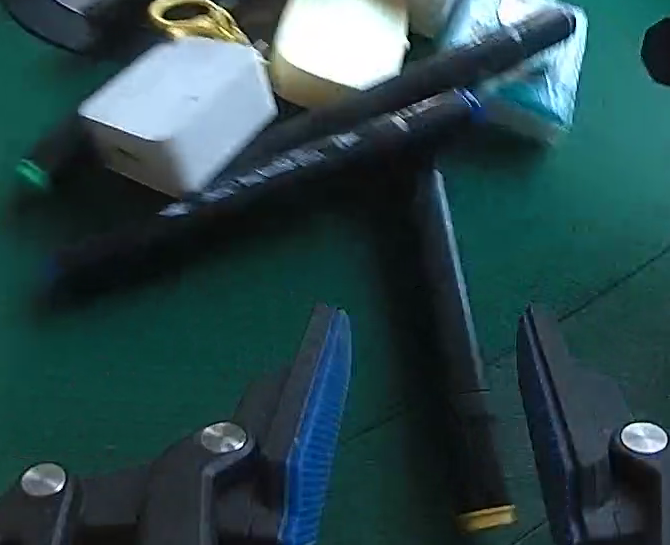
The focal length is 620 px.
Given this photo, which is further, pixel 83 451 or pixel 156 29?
pixel 156 29

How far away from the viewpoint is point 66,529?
6.9 cm

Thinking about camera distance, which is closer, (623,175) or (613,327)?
(613,327)

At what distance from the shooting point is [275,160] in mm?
183

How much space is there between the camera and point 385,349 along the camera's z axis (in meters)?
0.179

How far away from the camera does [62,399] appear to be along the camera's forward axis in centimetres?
16.3

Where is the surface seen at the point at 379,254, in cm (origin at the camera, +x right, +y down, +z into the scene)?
(1.4, -0.6, 19.3)

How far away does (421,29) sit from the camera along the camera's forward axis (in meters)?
0.238

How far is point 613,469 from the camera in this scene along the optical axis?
0.241 feet

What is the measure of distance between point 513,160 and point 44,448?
184 mm

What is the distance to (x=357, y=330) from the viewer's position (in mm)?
181

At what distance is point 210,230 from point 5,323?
73 millimetres

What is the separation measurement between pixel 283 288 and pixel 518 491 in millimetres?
90

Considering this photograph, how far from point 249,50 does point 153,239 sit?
66 mm

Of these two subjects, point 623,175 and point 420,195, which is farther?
point 623,175

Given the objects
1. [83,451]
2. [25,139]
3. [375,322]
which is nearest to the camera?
[83,451]

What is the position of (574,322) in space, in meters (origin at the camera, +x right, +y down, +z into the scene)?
(0.075, 0.018, 0.186)

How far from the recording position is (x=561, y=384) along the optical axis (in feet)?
0.295

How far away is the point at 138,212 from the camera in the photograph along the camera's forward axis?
193 mm

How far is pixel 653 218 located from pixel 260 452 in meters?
0.185

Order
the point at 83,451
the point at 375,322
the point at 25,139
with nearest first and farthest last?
the point at 83,451, the point at 375,322, the point at 25,139

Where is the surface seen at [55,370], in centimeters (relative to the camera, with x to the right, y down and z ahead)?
(-8.2, 3.1, 16.6)

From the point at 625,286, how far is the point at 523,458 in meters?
0.072
